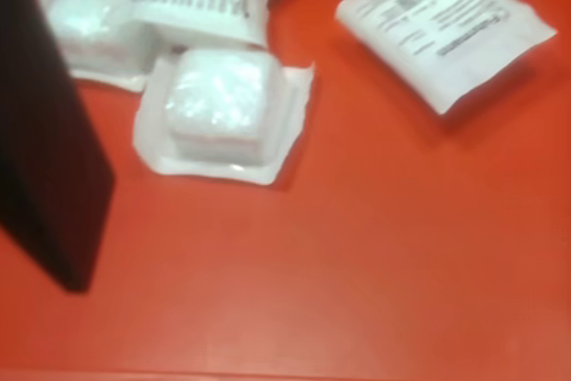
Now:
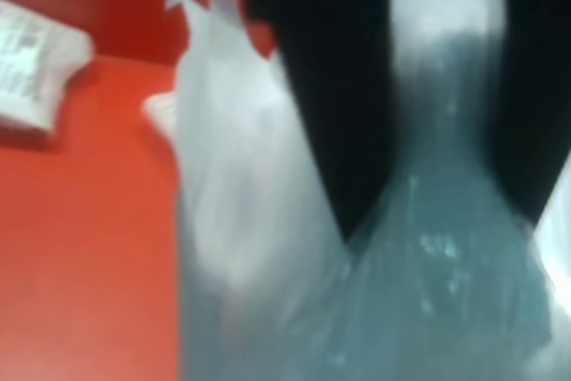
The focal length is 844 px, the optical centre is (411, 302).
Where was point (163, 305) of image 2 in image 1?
[389, 214]
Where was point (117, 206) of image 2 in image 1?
[331, 120]
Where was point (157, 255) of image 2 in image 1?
[377, 164]
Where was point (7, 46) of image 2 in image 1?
out of view
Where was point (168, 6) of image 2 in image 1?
out of view
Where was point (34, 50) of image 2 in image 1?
out of view
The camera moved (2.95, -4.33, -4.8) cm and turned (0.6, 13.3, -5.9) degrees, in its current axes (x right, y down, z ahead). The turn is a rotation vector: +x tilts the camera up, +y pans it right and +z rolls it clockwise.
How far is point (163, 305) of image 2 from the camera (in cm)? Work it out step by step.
In image 1: (389, 214)
Lens distortion: small
With the camera's turn undone = (389, 214) rotated by (-0.6, -13.3, 5.9) degrees = (198, 208)
Parallax in y = 208 - 305 = -97 px
Pixels from centre = 208 - 302 = -94 px
Depth = (focal length * move down - pixels from centre * move ahead) / parallax = (844 * (-4.33) - (-94) * (-4.8)) / (-97) = (-3654.52 - 451.2) / (-97) = -4105.72 / (-97) = 42.3 cm
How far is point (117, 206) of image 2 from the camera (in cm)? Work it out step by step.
In image 1: (331, 120)
Lens distortion: small
With the camera's turn undone = (331, 120) rotated by (-0.6, -13.3, 5.9) degrees = (146, 103)
Parallax in y = 103 - 206 = -103 px
Pixels from centre = 103 - 302 = -199 px
Depth = (focal length * move down - pixels from centre * move ahead) / parallax = (844 * (-4.33) - (-199) * (-4.8)) / (-103) = (-3654.52 - 955.2) / (-103) = -4609.72 / (-103) = 44.8 cm
